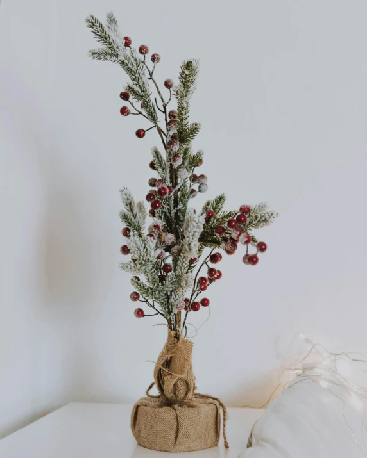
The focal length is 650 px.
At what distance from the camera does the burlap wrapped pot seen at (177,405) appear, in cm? I'd say 76.8cm.
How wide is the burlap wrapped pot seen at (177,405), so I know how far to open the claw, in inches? 4.2in wide.
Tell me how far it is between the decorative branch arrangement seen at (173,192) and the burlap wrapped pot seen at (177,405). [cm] Close to 25.2cm.
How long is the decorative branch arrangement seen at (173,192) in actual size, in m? My estimate is 0.383m.
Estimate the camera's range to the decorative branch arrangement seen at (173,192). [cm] Looks like 78.1cm.
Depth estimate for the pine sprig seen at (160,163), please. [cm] The pine sprig seen at (160,163) sits about 78.3cm away.
